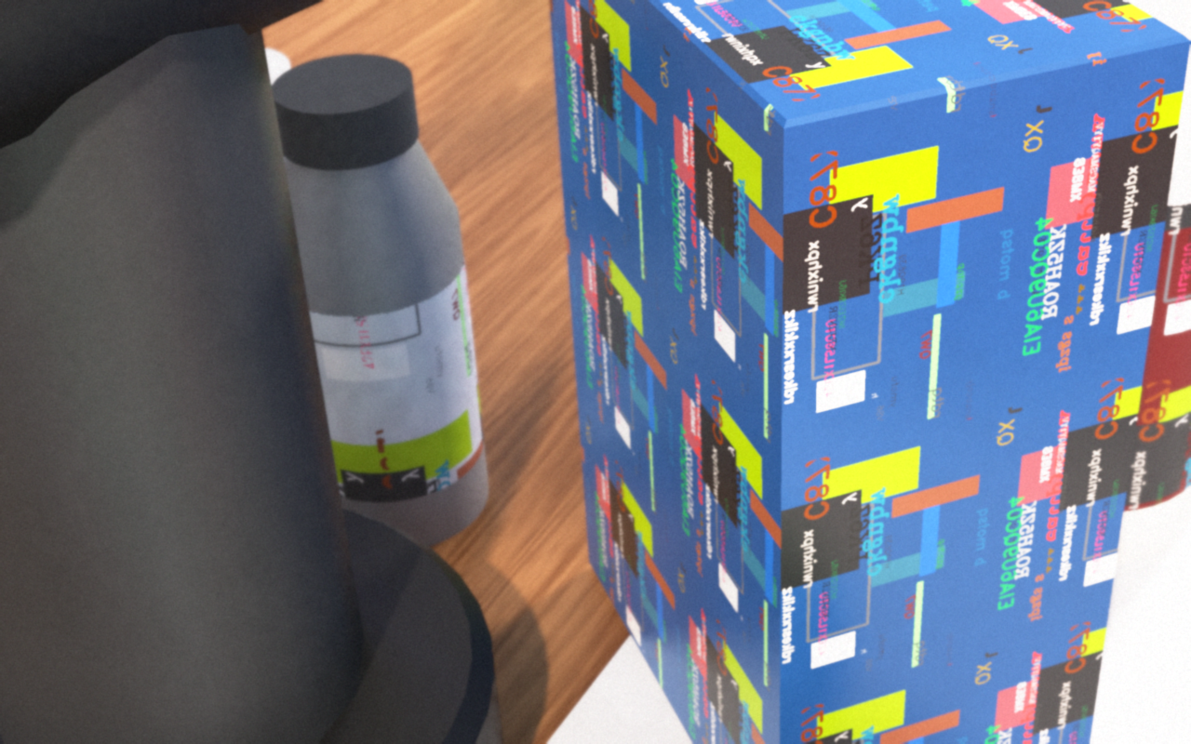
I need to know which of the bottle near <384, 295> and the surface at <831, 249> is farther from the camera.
The bottle near <384, 295> is further.
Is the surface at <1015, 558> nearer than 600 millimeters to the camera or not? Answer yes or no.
Yes.
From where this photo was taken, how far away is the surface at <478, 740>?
About 325 millimeters from the camera.
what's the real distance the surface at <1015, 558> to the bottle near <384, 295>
Straight line: 148 millimeters.
